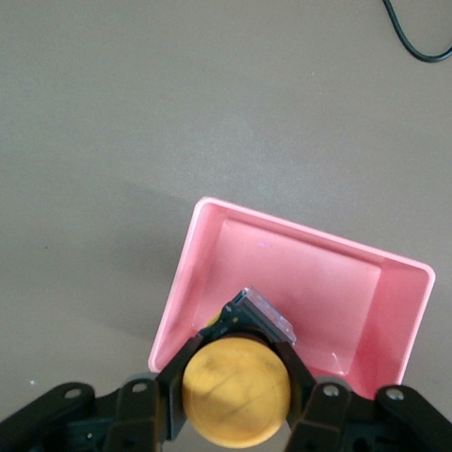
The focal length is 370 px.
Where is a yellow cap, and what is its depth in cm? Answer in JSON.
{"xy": [235, 381], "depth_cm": 12.2}
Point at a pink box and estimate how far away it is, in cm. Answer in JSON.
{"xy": [352, 298], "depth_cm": 28.1}
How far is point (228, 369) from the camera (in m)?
0.122
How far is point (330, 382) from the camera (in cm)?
12.0
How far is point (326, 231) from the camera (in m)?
0.280
